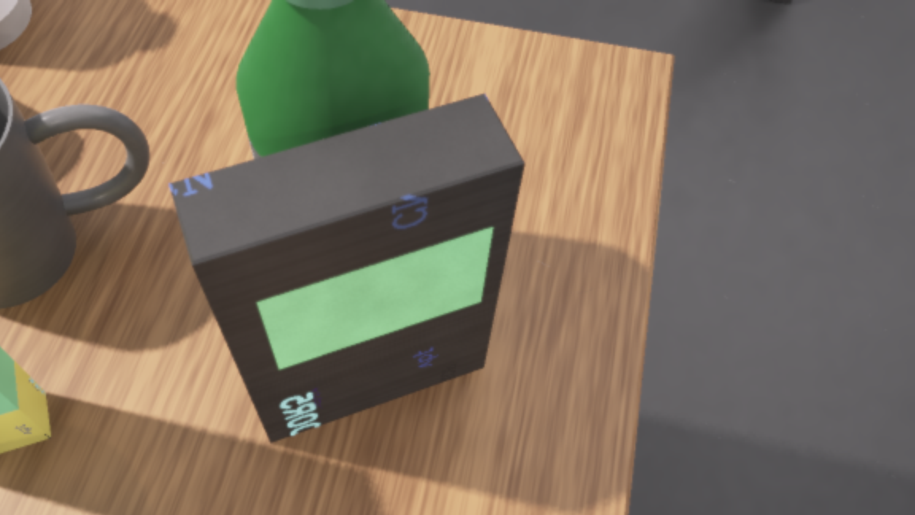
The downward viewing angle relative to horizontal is 58 degrees.
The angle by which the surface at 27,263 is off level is 84 degrees.
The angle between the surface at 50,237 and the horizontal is 84 degrees.
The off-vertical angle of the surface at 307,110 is 29 degrees.
